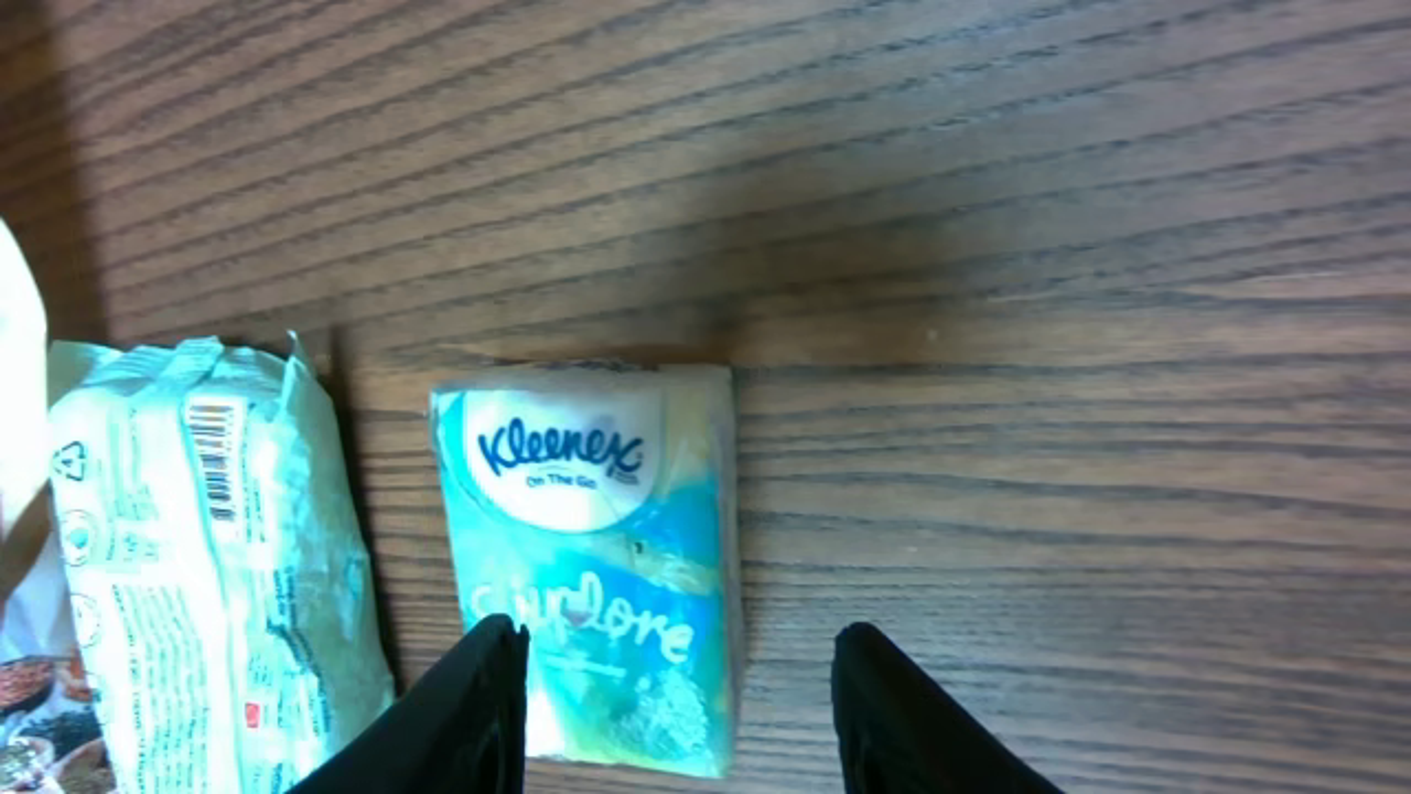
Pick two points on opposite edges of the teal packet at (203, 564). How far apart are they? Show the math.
Actual span ≈ 6.8 cm
Opposite edges: (72, 590), (357, 534)
Apparent span = √((357 − 72)² + (590 − 534)²) = 290 px
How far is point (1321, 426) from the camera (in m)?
0.122
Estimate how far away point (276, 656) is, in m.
0.152
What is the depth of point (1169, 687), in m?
0.138
